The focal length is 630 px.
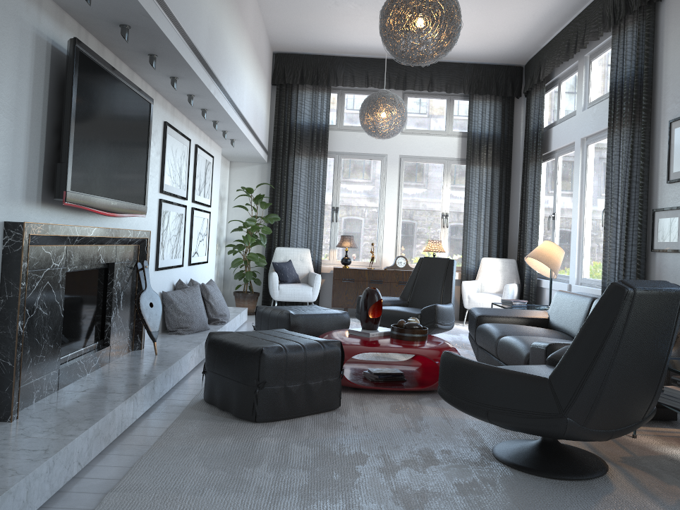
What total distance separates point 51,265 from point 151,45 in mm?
1272

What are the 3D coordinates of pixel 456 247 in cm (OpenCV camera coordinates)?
(150, -10, 809)

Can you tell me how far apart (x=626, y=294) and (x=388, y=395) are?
186cm

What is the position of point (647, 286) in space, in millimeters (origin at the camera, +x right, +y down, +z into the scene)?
(1124, 113, 2287)

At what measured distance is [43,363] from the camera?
2.75m

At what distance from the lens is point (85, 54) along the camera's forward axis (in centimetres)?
276

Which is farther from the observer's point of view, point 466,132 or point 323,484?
point 466,132

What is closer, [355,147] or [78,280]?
[78,280]

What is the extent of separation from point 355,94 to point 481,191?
2.04m

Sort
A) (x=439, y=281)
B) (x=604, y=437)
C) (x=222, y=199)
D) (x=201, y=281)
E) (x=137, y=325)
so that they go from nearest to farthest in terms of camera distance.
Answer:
1. (x=604, y=437)
2. (x=137, y=325)
3. (x=439, y=281)
4. (x=201, y=281)
5. (x=222, y=199)

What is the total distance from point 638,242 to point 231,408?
343 centimetres

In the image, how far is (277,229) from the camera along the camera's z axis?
788 cm

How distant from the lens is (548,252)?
5425mm

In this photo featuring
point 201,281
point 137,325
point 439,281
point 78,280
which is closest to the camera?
point 78,280

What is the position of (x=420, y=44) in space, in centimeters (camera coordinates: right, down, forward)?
(47, -124, 361)

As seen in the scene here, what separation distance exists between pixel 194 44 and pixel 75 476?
245 cm

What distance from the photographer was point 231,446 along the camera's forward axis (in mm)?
2724

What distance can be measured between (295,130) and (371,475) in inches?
236

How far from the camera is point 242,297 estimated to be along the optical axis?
7.39 m

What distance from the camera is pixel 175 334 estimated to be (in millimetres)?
4744

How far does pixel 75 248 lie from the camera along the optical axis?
9.89 ft

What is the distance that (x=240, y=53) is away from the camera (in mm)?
5343

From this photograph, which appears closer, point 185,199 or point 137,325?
point 137,325
